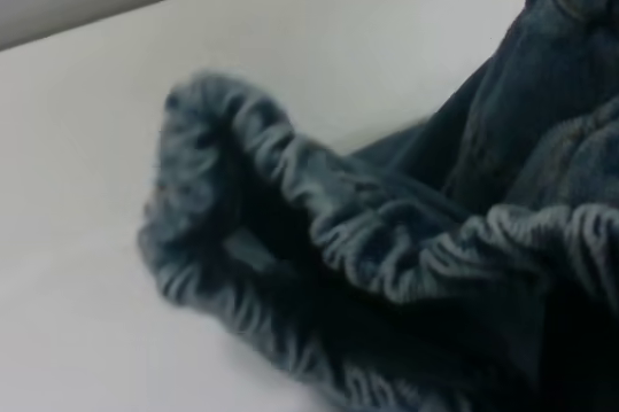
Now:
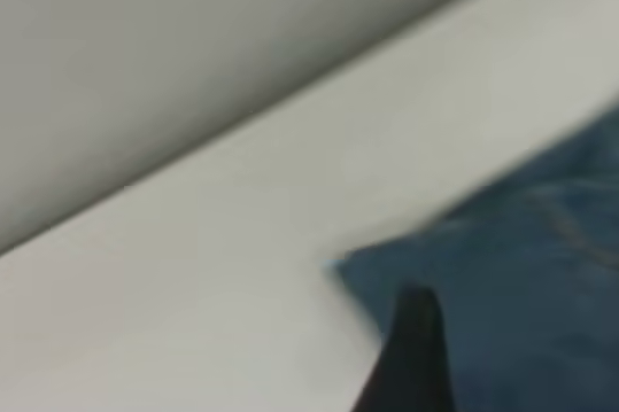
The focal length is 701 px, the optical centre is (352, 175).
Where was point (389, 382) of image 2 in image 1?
on the gripper
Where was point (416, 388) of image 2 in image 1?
on the gripper
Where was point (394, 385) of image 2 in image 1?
on the gripper
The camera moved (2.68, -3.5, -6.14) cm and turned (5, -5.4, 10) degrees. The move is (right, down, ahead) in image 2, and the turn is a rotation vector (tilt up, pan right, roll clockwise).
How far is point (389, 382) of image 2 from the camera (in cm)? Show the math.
Match in image 1: it moves with the camera, so can't triangulate
Estimated depth ≈ 9.4 cm
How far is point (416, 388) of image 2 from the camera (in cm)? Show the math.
Match in image 1: it moves with the camera, so can't triangulate
Estimated depth ≈ 9.2 cm
